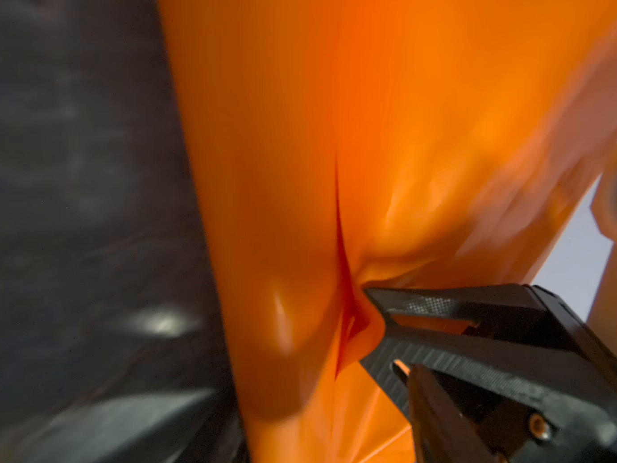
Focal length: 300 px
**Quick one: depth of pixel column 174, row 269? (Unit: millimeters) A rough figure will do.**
69

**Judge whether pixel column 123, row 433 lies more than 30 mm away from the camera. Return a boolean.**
true

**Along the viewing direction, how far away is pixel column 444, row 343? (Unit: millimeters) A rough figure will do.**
106

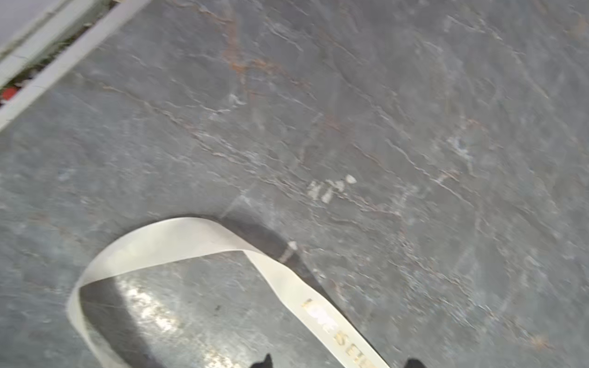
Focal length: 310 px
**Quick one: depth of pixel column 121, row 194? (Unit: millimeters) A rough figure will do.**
210

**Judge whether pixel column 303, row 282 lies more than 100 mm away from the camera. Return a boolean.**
true

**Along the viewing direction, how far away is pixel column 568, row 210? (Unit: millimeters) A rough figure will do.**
276

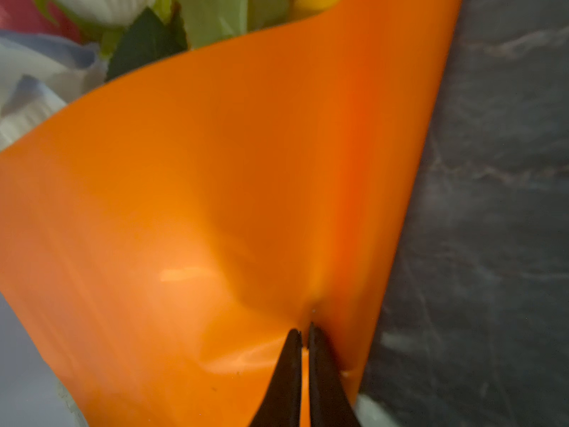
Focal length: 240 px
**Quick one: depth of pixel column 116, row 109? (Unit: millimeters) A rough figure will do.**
84

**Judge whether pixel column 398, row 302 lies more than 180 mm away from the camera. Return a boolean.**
false

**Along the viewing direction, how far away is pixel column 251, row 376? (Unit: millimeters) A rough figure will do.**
104

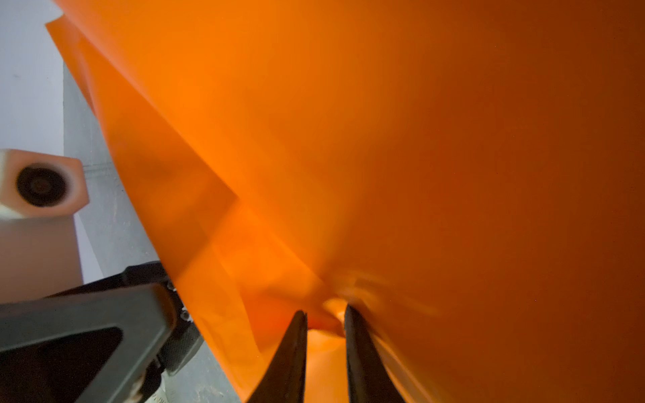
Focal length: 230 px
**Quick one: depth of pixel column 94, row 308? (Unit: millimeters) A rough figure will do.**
76

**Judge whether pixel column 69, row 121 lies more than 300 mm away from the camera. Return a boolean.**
true

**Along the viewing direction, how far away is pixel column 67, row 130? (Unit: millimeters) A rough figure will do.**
410

